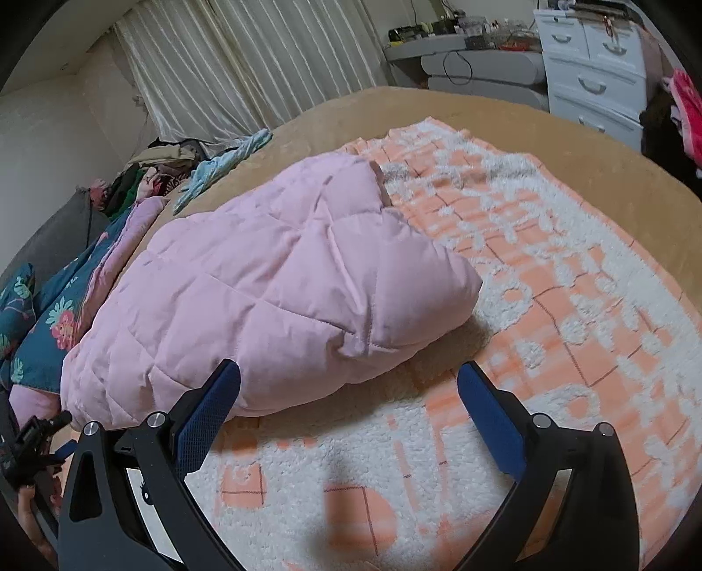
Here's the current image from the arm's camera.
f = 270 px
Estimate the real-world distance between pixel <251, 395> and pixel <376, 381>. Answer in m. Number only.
0.085

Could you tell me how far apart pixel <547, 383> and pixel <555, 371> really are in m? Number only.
0.010

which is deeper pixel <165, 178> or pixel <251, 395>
pixel <165, 178>

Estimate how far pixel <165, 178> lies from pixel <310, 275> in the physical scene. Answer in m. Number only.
2.213

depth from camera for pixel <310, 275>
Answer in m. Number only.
0.148

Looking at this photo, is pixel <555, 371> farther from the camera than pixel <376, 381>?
No.

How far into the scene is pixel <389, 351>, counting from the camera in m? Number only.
0.134

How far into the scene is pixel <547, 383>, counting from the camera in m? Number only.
0.123

